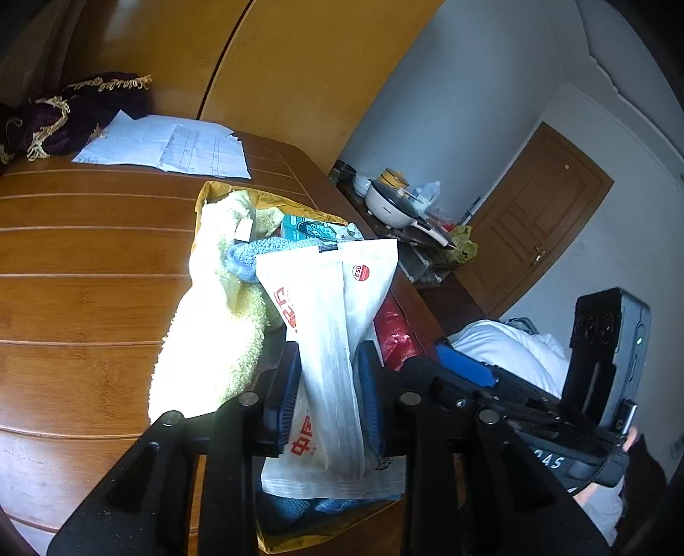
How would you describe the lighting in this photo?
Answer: The room is moderately lit, with soft light and some shine on the wooden surfaces.
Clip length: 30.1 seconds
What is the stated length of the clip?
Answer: The clip is 30.1 seconds long.
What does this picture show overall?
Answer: A black gripper holds a white packet with red printing above a container of cloths and packs on a slatted wooden surface, with a room in the background.
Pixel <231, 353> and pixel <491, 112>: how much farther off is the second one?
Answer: Pixel <491, 112> is farther by 51.9 inches.
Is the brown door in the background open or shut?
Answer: Shut
